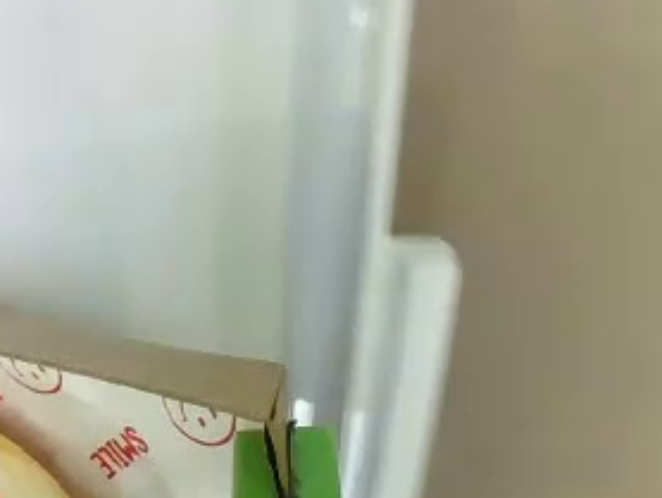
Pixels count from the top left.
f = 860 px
Query: Could you estimate how far the brown cardboard tray at (22,337) is from the camera? No need to be exact.
Result: 16 cm
Query: camera to pixel (20,32) distance pls
No need to be exact.
Result: 17 cm
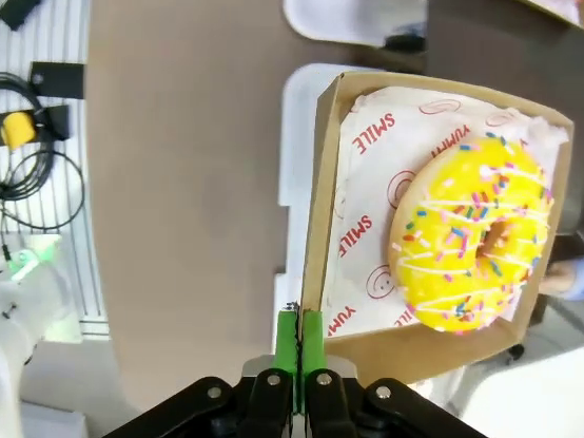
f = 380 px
Query: Could you estimate how far pixel (156,234) is from the camera? No need to be exact.
Result: 50 cm
Query: camera to pixel (319,397) distance pls
No need to be exact.
Result: 9 cm
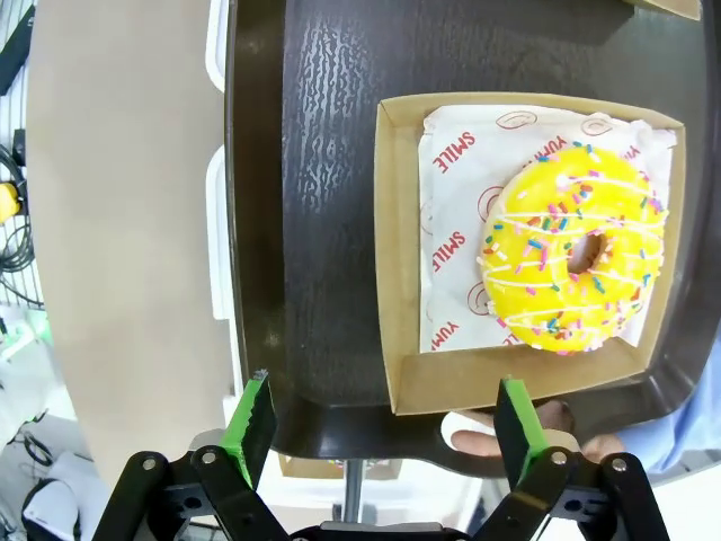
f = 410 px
Query: Could you estimate how far pixel (184,517) is from the camera? No need to be exact.
Result: 9 cm
Query: camera to pixel (175,428) distance pls
No need to be exact.
Result: 48 cm
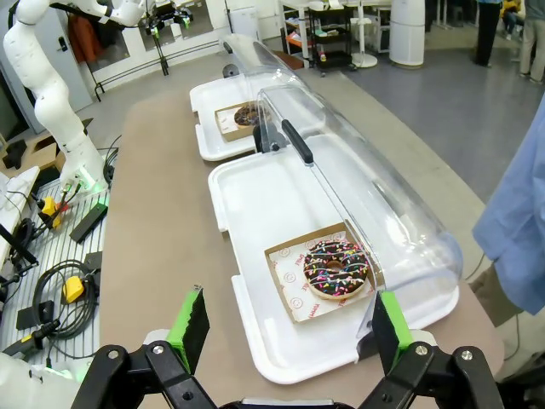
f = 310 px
Query: Could you estimate how far pixel (90,354) is from the camera? No need to be exact.
Result: 56 cm
Query: camera to the sprinkled donut at (336,268) distance pls
No need to be exact.
Result: 43 cm
